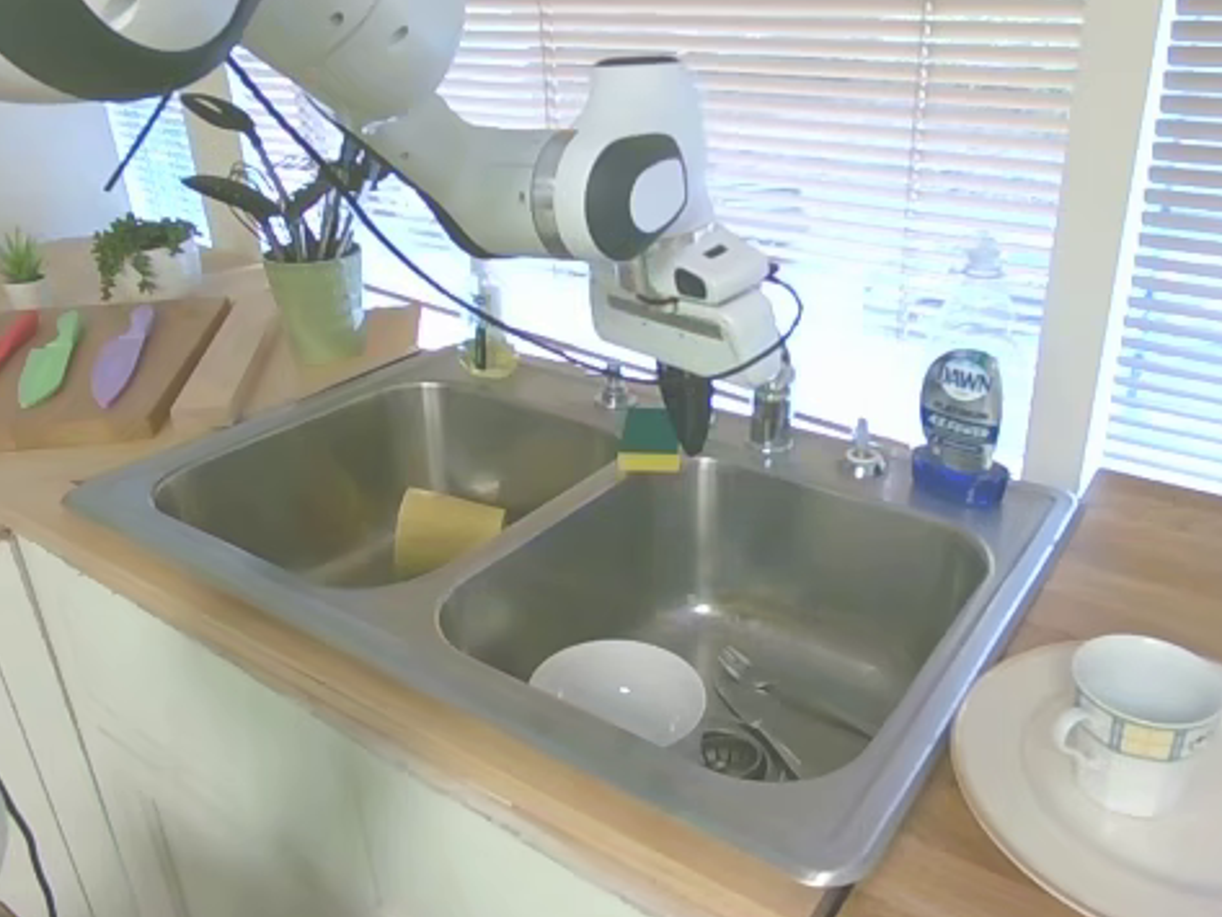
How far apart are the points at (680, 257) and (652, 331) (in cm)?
9.6
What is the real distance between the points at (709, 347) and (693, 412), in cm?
8.6
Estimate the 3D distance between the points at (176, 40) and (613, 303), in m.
0.549
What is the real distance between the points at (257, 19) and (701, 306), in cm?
39.6
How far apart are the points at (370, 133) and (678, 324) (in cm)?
30.1
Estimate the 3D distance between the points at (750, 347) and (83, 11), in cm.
52.5
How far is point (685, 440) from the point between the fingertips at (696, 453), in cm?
2.3
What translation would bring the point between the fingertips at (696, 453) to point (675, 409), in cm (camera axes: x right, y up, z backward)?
-1.9, 3.9, 2.7
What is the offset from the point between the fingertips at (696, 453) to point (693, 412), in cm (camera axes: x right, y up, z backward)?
-0.4, 3.6, 4.3
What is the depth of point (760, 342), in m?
0.787
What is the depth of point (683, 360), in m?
0.844
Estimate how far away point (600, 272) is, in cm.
87.9
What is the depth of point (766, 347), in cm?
79.2
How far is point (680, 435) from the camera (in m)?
0.909
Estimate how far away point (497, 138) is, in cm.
72.7
